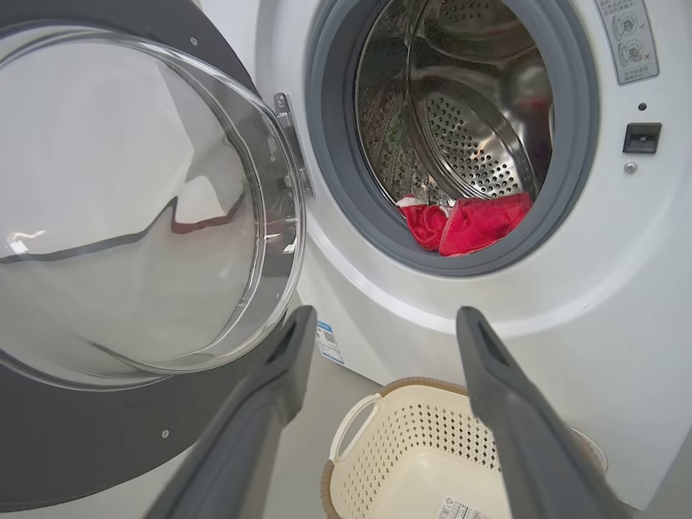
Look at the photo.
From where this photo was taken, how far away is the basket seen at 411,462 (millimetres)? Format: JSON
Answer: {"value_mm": 546}
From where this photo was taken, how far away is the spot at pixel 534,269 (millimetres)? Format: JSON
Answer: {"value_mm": 363}
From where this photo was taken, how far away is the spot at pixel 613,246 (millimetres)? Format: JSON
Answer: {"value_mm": 297}
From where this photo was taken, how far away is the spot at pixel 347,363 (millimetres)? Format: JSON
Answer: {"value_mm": 720}
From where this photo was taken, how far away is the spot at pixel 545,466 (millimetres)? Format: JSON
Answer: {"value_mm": 55}
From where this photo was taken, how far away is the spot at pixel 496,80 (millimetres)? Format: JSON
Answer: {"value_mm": 650}
